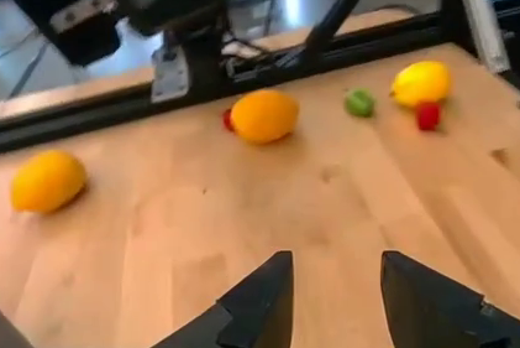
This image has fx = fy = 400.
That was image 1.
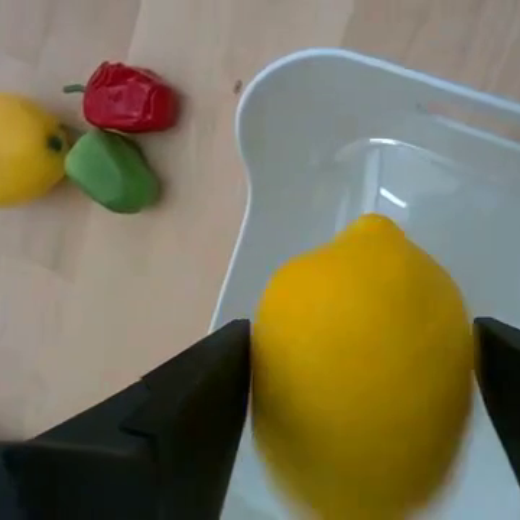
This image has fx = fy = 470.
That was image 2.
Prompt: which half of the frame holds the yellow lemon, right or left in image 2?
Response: Right.

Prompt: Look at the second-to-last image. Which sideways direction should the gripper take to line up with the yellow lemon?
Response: Left.

